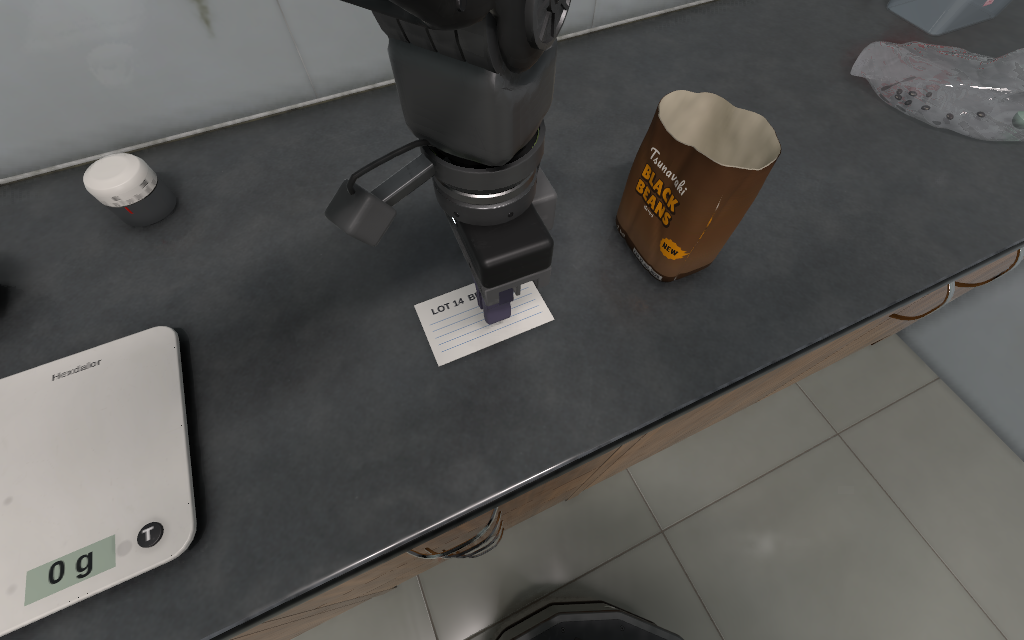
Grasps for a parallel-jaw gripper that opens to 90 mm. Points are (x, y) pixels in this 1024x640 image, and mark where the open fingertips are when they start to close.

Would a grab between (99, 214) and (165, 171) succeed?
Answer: Yes

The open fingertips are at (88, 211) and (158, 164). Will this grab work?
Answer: Yes

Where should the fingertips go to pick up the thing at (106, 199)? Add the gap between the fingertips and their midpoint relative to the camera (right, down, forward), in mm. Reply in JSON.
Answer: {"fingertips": [[95, 211], [165, 171]], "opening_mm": 82, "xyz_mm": [-432, -147, 489]}

